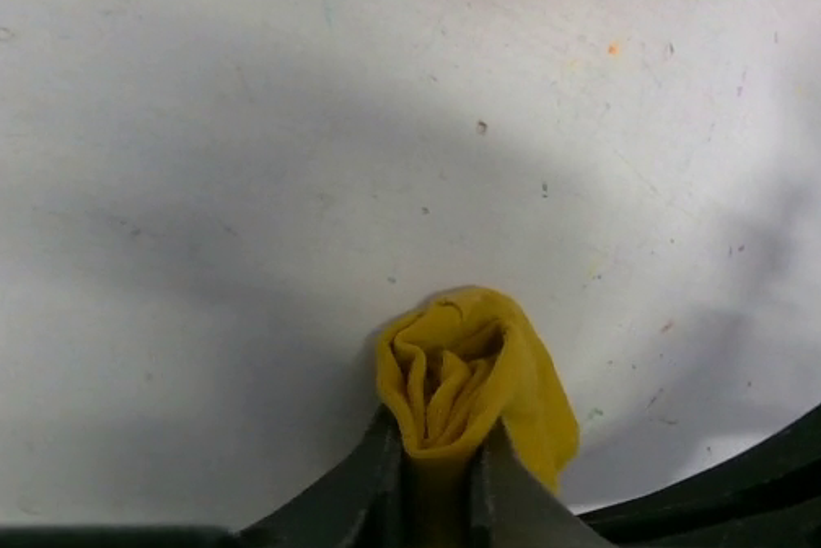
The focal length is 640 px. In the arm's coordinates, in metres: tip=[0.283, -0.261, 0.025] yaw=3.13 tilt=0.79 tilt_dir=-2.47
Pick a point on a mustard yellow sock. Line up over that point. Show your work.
Mustard yellow sock: at (463, 364)
Spot straight below the gripper: (412, 395)
Offset right in the picture ≈ 0.002 m
Offset up in the picture ≈ 0.015 m
Picture right, in the arm's axes = (cos(yaw), sin(yaw)) = (cos(3.13), sin(3.13)) = (-1.000, 0.012)
Picture up, in the arm's axes = (-sin(yaw), cos(yaw)) = (-0.012, -1.000)
Move = offset right · picture right + offset up · picture up = 0.002 · (-1.000, 0.012) + 0.015 · (-0.012, -1.000) = (-0.002, -0.015) m
Goal = tip + move = (0.283, -0.261) + (-0.002, -0.015) = (0.281, -0.276) m
Length of the move = √((-0.002)² + (-0.015)²) = 0.015 m
Lined up already (within 0.02 m)? 0.015 < 0.02, so yes
